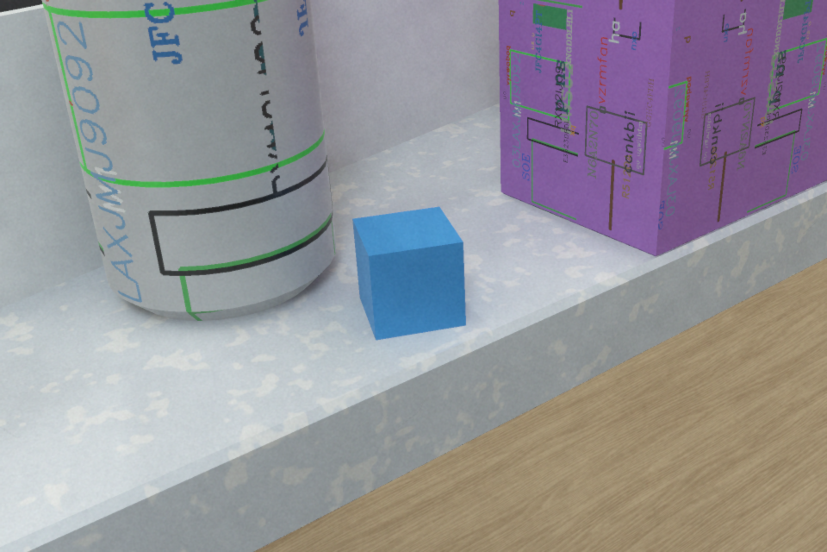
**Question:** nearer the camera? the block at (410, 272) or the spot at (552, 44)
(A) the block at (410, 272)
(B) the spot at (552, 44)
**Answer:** A

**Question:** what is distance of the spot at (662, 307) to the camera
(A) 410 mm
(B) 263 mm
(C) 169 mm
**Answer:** B

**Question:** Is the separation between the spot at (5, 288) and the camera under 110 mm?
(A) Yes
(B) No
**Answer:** B

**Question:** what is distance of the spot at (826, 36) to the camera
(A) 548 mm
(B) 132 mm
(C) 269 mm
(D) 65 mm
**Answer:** C

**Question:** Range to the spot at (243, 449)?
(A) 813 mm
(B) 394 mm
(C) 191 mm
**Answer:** C

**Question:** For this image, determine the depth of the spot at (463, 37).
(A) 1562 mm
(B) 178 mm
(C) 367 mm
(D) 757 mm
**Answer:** C

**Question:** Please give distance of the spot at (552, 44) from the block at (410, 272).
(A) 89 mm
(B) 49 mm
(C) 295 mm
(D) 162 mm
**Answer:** A

